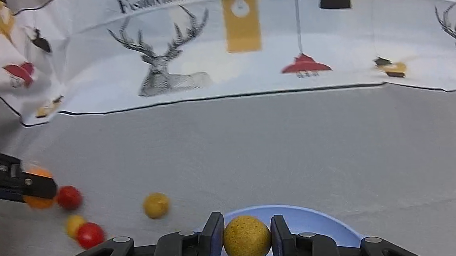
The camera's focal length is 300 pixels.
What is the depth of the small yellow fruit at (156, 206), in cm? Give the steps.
Actual span: about 2.8 cm
Edge pixels: (156, 192), (156, 218)
Apparent span = 218 - 192 = 26 px
Depth = focal length * actual span / apparent span = 300 * 2.8 / 26 = 32.3 cm
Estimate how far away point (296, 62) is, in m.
0.478
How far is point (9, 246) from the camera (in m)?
0.280
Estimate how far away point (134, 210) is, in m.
0.319
